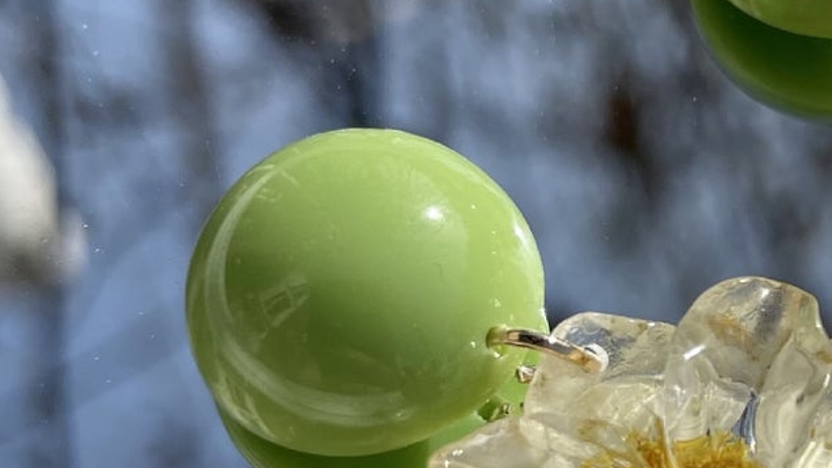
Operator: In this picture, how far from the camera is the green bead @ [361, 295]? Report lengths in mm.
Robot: About 153 mm
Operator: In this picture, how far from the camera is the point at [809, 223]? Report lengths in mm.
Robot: About 180 mm
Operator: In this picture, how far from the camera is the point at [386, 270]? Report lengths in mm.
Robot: About 153 mm
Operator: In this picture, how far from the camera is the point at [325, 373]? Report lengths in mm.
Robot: About 154 mm
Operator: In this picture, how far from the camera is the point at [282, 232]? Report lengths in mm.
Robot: About 153 mm
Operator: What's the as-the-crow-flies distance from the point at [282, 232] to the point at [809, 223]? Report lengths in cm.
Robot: About 4 cm
